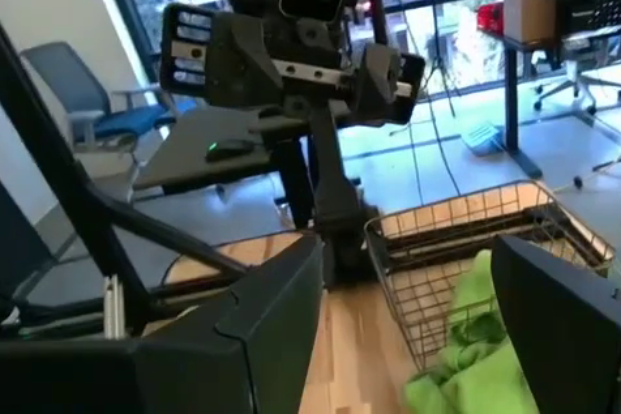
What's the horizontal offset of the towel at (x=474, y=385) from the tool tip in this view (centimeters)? right 9.9 centimeters
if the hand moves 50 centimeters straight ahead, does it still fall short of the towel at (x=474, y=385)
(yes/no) no
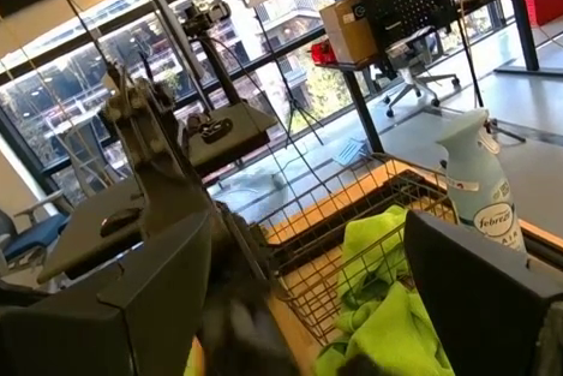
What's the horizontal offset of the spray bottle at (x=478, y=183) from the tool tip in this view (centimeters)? right 19.4 centimeters
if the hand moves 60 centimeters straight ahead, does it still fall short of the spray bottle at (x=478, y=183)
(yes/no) no
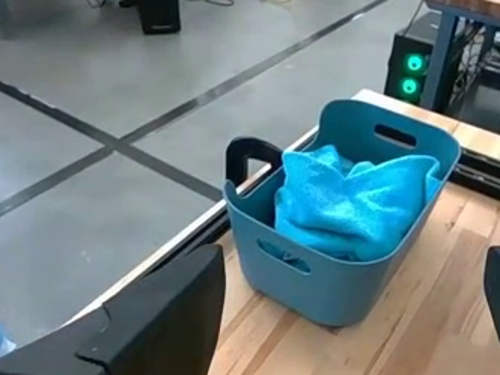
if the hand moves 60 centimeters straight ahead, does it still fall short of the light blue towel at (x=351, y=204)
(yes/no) no
